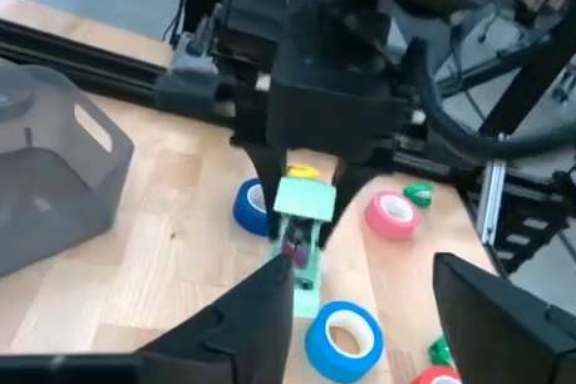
Which side of the red tape roll @ column 439, row 379, left or right from the camera's view, is farther from the blue tape roll @ column 341, row 367 for a hand to reach in? Answer: right
Suppose the blue tape roll @ column 341, row 367 got nudged directly away from the red tape roll @ column 439, row 379. Would it move to the left or right in the image? Answer: left
If this image were projected onto a see-through screen, is the pink tape roll @ column 392, row 215 on the left or right for viewers on the projector's side? Answer: right
Suppose someone pokes the pink tape roll @ column 392, row 215 so it slides right in the picture; does it go away from the centre or toward the centre of the frame? Answer: away from the centre
With focus locked on the red tape roll @ column 439, row 379, does the pink tape roll @ column 392, row 215 sit in front of the focus or behind the focus? Answer: behind the focus
